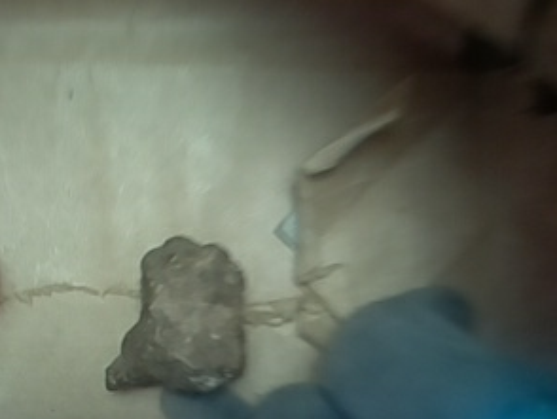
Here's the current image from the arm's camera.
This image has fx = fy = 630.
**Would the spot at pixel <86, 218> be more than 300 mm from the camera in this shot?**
no

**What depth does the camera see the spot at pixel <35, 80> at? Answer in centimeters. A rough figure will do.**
16 cm

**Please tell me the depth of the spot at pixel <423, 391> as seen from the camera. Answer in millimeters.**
122 mm

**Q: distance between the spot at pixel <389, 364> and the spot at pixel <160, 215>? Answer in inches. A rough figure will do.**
3 in

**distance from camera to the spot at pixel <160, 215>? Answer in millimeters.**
164 mm

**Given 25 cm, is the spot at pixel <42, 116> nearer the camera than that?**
yes

